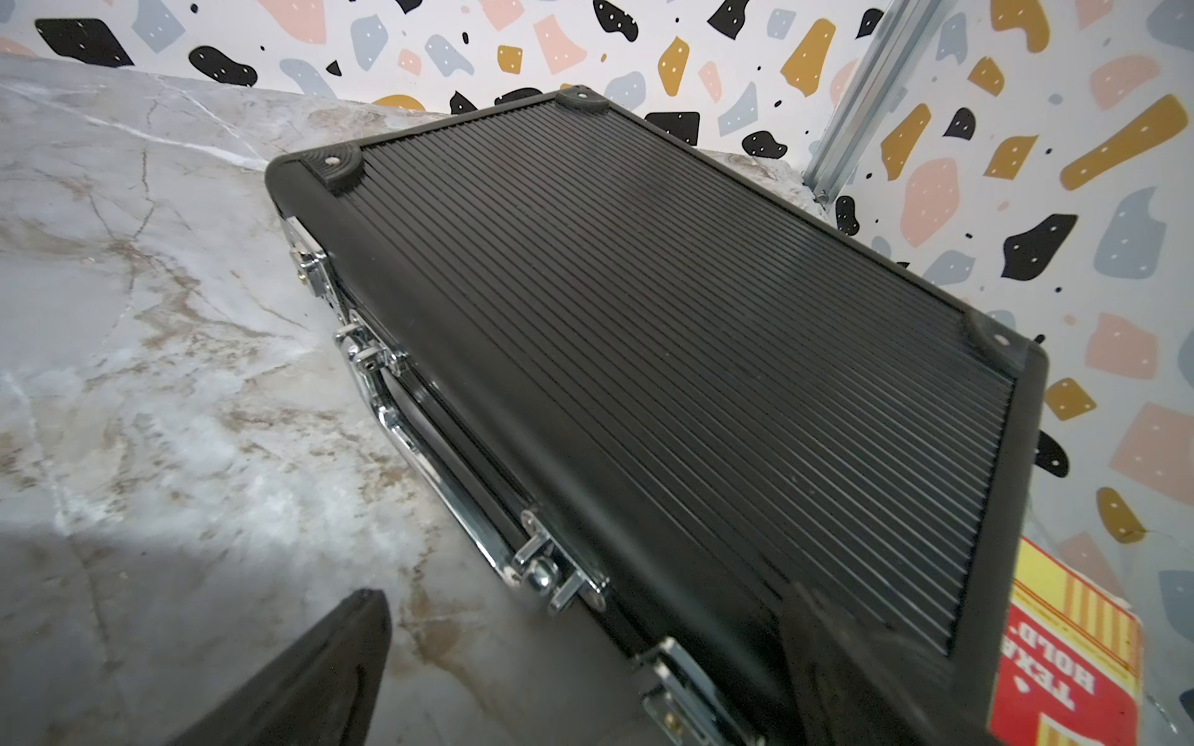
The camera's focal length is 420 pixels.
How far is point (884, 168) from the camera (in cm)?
38.1
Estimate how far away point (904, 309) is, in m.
0.183
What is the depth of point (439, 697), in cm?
12.9
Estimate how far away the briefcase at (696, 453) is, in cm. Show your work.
Real size ≈ 26.8 cm
Opposite edges: (280, 216), (1005, 630)
Apparent size = sqrt((1005 - 280)^2 + (630 - 216)^2) = 835 px
Depth = focal length * real size / apparent size = 420 * 26.8 / 835 = 13.5 cm
